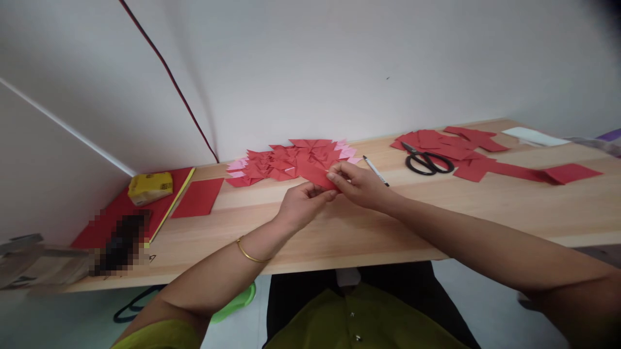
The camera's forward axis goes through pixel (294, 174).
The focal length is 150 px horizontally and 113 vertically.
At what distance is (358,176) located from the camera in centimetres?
24.1

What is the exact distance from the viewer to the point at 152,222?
38.6cm

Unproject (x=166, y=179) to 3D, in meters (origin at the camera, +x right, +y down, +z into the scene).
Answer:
(-0.394, 0.022, 0.472)

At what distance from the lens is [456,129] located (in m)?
0.430

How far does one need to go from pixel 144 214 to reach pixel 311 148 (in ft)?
1.651

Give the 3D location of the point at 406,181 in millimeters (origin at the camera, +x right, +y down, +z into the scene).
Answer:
(245, 19, 339)

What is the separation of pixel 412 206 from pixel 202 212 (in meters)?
0.430

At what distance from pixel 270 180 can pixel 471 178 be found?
1.458ft

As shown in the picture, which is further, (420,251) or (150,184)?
(150,184)

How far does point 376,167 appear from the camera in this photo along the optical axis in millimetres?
383

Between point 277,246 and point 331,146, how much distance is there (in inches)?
13.78

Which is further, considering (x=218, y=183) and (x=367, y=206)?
(x=218, y=183)

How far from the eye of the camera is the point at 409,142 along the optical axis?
42.6 cm

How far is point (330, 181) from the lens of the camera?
273 millimetres

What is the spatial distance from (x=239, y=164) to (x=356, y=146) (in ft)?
1.169

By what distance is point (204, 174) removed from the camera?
0.482m

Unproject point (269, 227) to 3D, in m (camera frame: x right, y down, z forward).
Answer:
(-0.040, 0.110, 0.242)

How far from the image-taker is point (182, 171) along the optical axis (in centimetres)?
51.5

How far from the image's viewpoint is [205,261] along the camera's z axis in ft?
0.749

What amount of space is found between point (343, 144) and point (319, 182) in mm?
258

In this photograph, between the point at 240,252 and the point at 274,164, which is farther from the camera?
the point at 274,164
